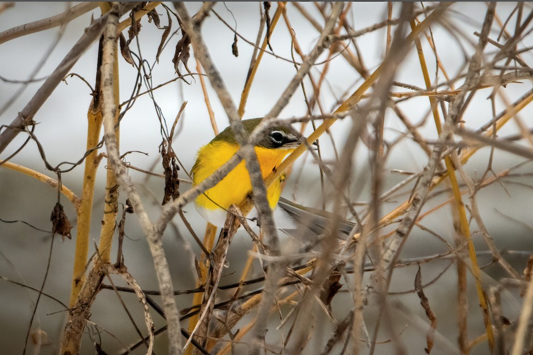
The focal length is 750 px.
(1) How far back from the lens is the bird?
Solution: 585mm
